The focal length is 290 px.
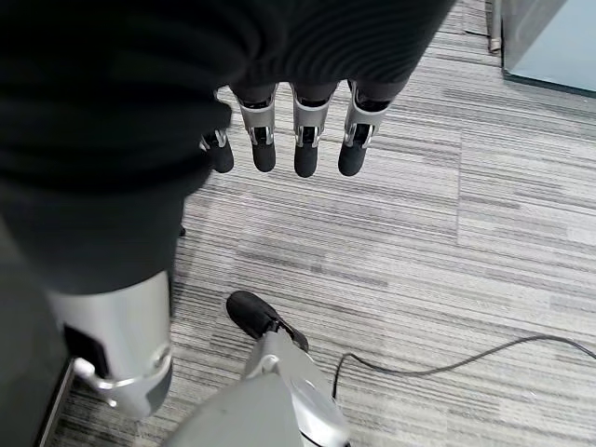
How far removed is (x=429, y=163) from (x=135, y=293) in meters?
0.71

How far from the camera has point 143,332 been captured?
0.08m

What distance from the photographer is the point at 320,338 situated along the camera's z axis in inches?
21.64

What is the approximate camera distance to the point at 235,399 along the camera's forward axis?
16.5 centimetres

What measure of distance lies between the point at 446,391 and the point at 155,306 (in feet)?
1.94

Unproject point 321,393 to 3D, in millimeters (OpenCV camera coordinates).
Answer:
(37, 150, 286)

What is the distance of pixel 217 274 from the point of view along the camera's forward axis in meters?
0.60

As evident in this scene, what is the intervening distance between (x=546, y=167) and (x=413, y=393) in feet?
1.84

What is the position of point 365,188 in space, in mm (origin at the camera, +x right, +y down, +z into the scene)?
(181, -109, 645)

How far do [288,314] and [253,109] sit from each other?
472 mm

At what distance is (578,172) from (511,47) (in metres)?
0.33

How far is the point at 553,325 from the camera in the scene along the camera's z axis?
1.756 feet

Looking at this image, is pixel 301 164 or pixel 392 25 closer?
pixel 392 25

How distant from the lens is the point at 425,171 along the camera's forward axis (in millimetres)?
650

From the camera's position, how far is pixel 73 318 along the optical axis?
66 mm

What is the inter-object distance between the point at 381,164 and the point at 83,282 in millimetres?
681

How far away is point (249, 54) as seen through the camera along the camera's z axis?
0.06m

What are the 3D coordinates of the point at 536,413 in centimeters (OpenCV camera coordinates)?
(42.9, 29.5, 49.3)

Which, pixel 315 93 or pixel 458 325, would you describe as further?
pixel 458 325

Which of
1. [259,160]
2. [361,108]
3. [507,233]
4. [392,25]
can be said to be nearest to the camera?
[392,25]

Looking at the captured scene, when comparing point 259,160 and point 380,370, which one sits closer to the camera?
point 259,160

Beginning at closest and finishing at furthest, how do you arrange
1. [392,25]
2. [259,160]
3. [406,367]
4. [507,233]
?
[392,25], [259,160], [406,367], [507,233]

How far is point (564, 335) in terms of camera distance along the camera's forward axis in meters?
0.53
